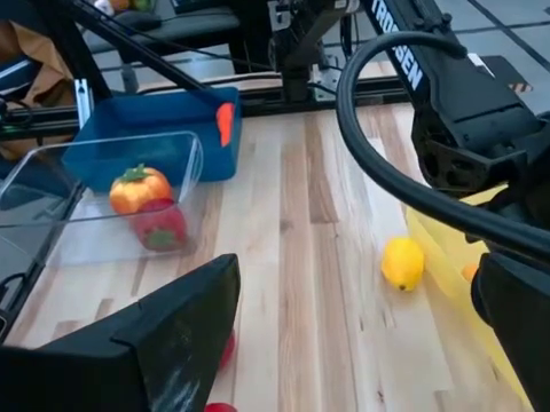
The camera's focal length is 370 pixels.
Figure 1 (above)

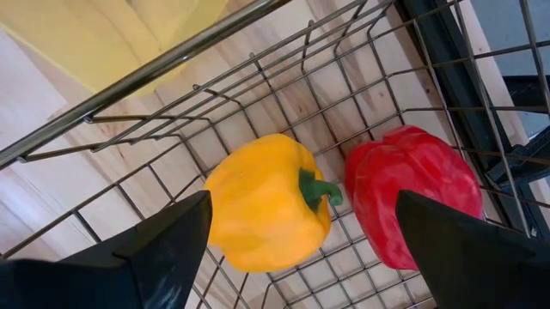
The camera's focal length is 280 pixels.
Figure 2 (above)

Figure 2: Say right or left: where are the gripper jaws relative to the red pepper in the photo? Left.
